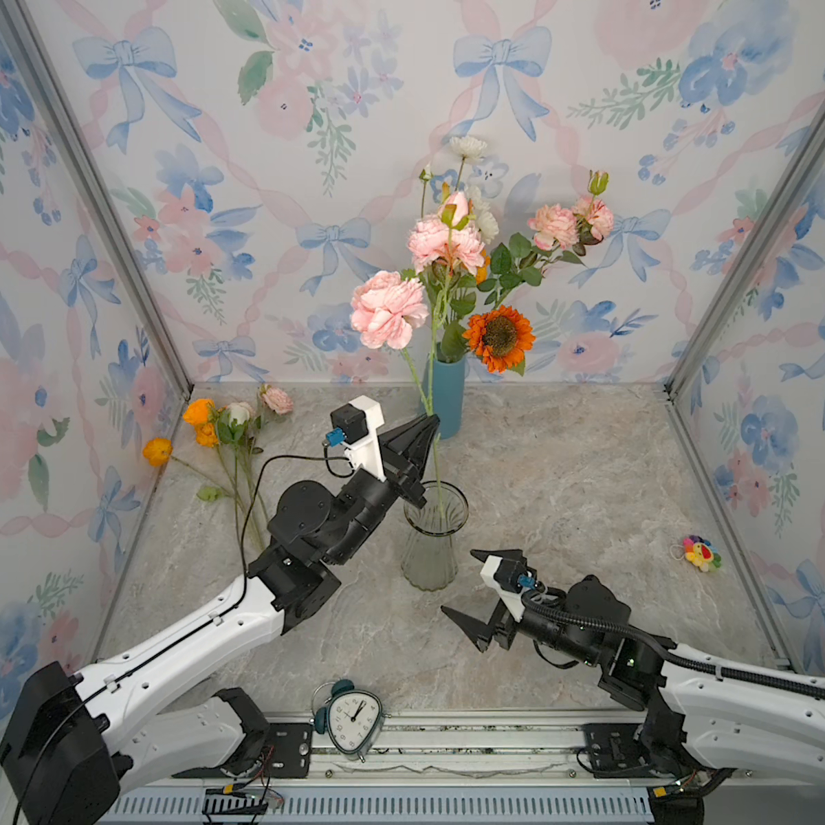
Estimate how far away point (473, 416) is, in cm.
117.7
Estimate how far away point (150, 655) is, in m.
0.452
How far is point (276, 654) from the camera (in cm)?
84.8
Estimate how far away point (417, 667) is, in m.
0.837
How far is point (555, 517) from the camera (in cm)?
101.7
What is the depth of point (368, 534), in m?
0.577
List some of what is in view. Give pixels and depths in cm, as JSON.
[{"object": "orange ranunculus flower bunch", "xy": [199, 413], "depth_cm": 111.6}, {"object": "black corrugated cable hose", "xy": [647, 639], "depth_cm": 62.5}, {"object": "teal alarm clock", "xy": [351, 716], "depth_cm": 75.3}]
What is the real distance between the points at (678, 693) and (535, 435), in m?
0.647
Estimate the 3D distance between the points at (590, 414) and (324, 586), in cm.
84.8
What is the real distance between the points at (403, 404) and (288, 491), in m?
0.711
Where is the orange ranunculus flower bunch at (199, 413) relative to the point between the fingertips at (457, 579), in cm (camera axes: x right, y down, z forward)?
-52.1, -26.0, 37.2
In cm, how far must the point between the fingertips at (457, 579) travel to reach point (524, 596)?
10.4
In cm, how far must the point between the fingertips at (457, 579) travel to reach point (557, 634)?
15.4
